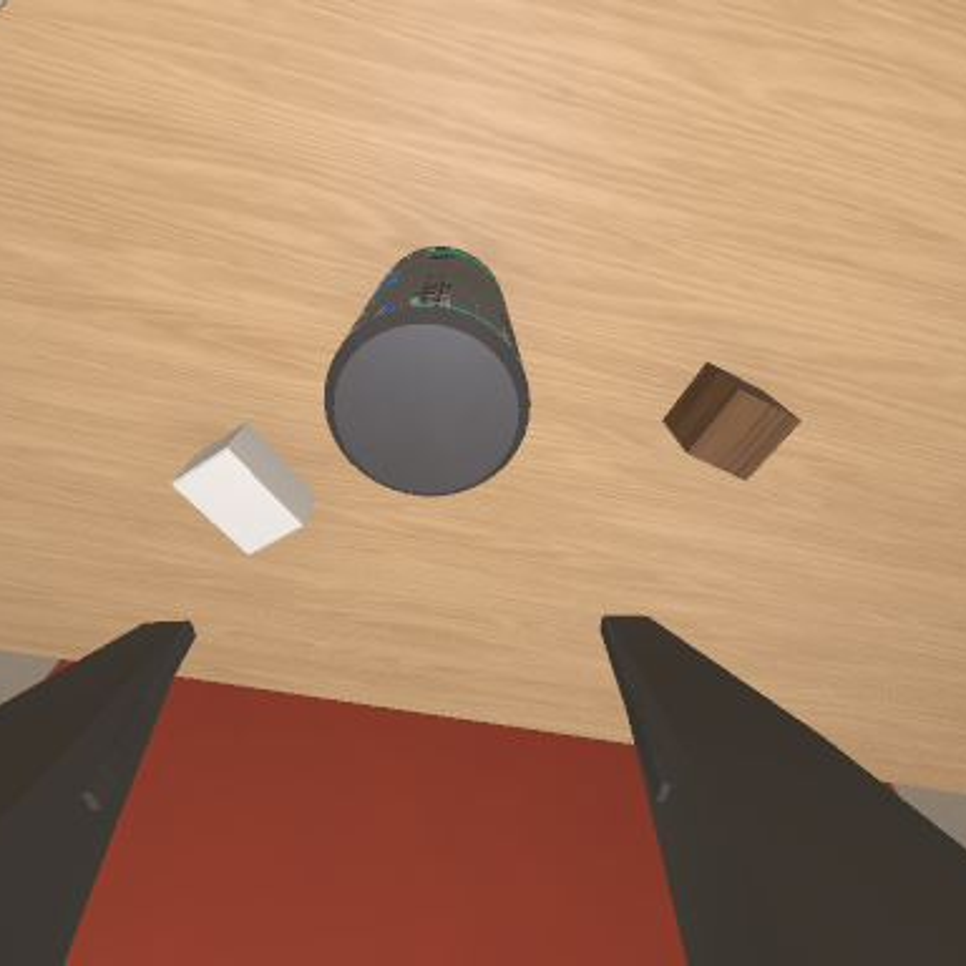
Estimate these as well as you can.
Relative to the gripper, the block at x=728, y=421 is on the right.
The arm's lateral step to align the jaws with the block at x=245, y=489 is 0.10m to the left.
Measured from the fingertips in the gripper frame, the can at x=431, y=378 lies 0.00m to the right, 0.02m up and 0.08m forward.
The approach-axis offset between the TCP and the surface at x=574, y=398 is 0.20m.
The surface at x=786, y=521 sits 0.33m from the gripper's fingertips.
